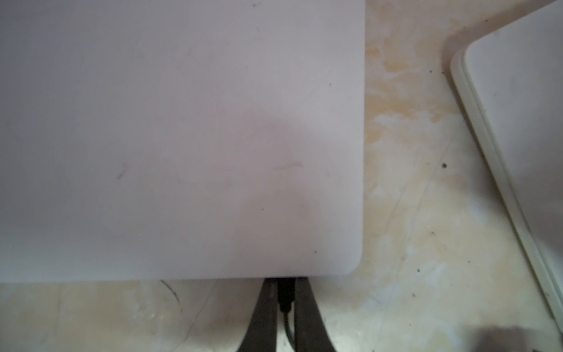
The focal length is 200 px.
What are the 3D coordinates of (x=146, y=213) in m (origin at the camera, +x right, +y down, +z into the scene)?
(-0.055, 0.015, 0.079)

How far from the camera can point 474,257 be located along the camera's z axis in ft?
0.355

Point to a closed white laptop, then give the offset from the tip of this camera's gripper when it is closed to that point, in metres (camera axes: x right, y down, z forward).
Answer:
(182, 137), offset (-0.041, -0.065, -0.015)

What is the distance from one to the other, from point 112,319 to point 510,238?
208mm

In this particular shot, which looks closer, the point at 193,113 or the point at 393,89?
the point at 193,113

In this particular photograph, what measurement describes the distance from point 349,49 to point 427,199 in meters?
0.082

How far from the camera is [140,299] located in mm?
91

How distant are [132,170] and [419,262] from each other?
14.2cm

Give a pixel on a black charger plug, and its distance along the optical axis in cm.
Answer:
[286, 292], 9.3 cm

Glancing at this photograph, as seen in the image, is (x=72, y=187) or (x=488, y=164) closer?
(x=72, y=187)

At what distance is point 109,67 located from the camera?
7.8cm

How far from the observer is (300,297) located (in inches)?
3.07

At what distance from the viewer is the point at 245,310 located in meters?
0.095

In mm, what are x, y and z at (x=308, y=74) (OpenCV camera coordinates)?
(11, -41, 86)

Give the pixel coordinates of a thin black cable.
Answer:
[289,332]

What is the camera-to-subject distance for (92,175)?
0.253ft

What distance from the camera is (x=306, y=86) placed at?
0.281ft

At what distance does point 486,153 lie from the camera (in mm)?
105

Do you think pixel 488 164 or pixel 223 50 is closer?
pixel 223 50

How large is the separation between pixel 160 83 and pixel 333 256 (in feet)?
0.325
